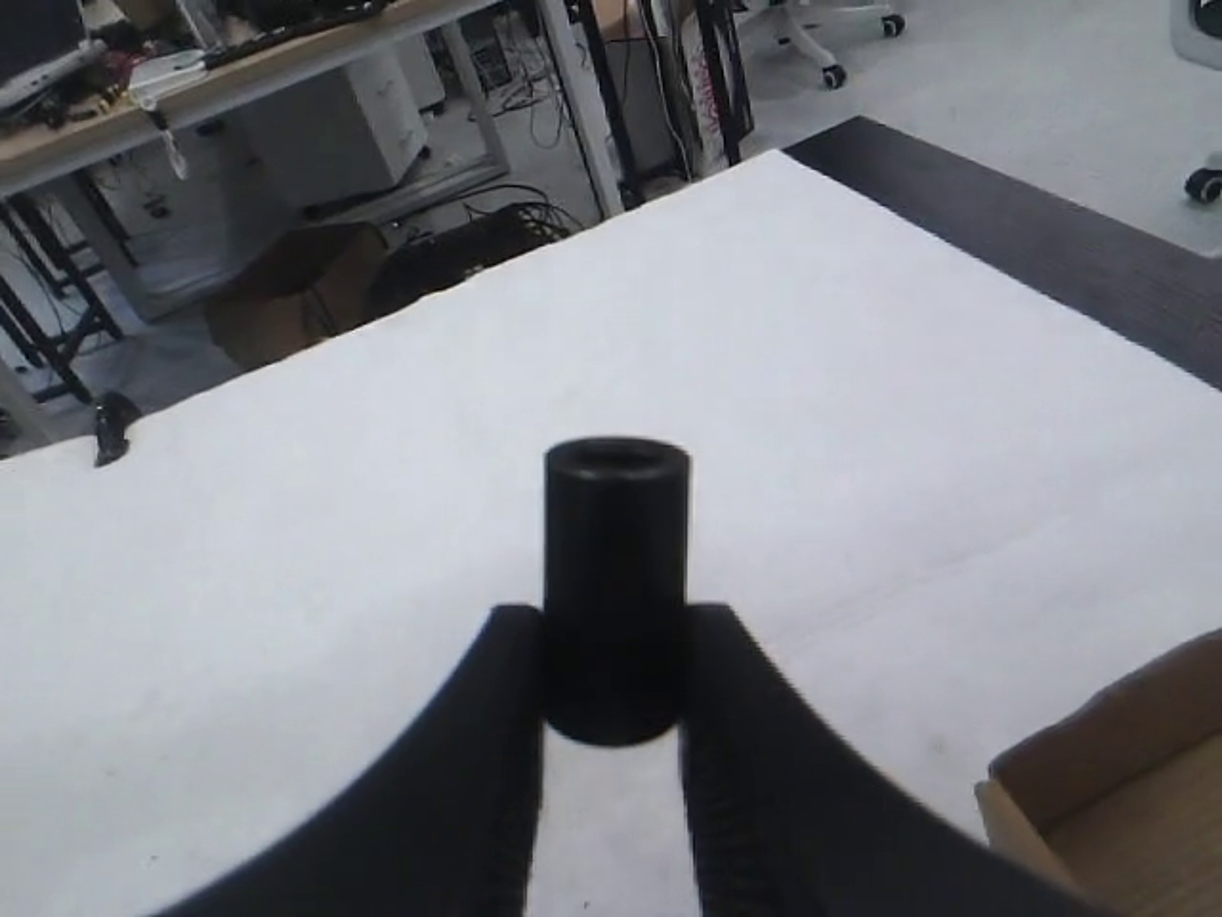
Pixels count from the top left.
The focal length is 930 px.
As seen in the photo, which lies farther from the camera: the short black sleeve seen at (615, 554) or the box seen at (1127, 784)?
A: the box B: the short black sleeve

A

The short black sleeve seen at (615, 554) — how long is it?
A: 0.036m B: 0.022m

A

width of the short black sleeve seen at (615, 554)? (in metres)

0.016m.

